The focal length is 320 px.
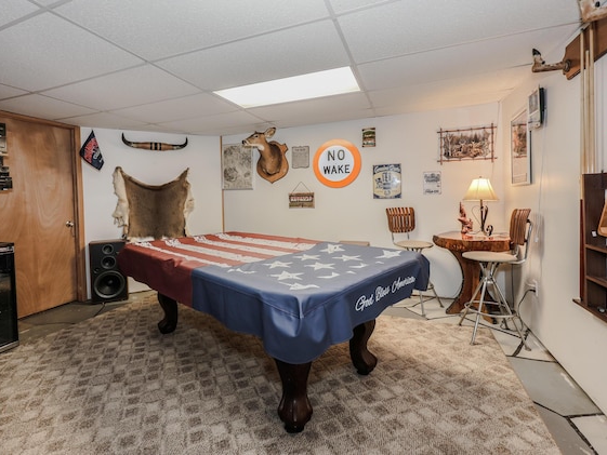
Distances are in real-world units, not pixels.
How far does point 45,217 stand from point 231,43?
3.42 m

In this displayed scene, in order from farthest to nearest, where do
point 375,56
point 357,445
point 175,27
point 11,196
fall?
point 11,196 > point 375,56 > point 175,27 > point 357,445

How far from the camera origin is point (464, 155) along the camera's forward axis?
3.82 m

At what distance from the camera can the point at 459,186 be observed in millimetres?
3867

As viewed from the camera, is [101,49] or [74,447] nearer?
[74,447]

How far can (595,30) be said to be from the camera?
1.88m

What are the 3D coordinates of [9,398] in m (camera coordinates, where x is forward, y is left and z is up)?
(2.11, 1.92, -1.11)

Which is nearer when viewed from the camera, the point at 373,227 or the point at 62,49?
the point at 62,49

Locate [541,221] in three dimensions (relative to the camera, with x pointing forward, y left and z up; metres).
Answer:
(2.67, -1.99, 0.05)

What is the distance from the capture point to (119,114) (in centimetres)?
372

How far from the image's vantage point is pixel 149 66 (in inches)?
97.5

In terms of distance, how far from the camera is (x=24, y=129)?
12.3 feet

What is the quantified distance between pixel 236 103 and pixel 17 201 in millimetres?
2739

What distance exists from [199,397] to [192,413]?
16cm

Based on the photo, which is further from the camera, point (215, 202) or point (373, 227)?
point (215, 202)

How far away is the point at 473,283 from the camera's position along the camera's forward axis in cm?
342

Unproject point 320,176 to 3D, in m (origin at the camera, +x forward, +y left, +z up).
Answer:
(4.55, -0.25, 0.72)

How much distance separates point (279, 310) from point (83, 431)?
4.58ft

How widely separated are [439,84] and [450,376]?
2536 mm

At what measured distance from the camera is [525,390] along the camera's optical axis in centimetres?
206

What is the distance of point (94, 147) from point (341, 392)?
4.28 m

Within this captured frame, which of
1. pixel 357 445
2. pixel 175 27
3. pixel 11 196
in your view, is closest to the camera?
pixel 357 445

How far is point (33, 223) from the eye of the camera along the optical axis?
151 inches
